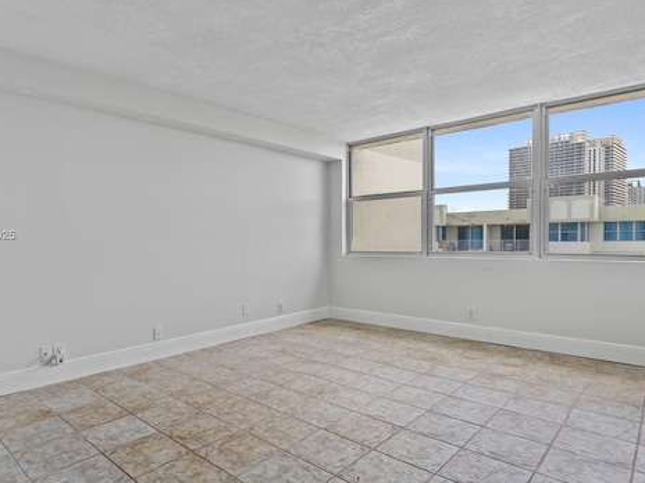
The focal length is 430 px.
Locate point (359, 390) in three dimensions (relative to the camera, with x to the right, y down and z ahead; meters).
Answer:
(0.27, 1.16, 3.41)

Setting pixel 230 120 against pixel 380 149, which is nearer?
pixel 230 120

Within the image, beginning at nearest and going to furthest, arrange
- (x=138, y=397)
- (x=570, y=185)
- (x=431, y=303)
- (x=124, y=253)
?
(x=138, y=397), (x=124, y=253), (x=570, y=185), (x=431, y=303)

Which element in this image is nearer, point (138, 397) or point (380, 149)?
point (138, 397)

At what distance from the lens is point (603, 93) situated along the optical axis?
171 inches

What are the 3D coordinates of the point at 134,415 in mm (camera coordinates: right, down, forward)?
(-1273, 1173, 2810)

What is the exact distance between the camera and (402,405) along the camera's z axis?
10.3 feet

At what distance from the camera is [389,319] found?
18.8 feet

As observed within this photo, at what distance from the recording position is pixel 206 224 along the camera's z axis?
4.63m

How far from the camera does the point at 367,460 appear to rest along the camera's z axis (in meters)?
2.38

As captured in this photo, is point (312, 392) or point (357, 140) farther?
point (357, 140)

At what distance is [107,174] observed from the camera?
3.75 metres

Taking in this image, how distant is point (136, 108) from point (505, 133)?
3902mm

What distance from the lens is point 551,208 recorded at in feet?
15.5

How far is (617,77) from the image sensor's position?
12.9 feet

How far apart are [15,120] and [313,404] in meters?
3.15

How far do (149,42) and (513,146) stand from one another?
12.7 feet

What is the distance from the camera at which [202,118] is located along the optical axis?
167 inches

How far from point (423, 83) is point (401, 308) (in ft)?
9.34

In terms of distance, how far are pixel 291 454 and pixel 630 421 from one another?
2214 millimetres

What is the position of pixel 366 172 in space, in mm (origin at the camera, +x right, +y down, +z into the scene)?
(605, -993, 6282)

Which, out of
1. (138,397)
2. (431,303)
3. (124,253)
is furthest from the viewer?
(431,303)

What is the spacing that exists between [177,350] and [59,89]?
262cm
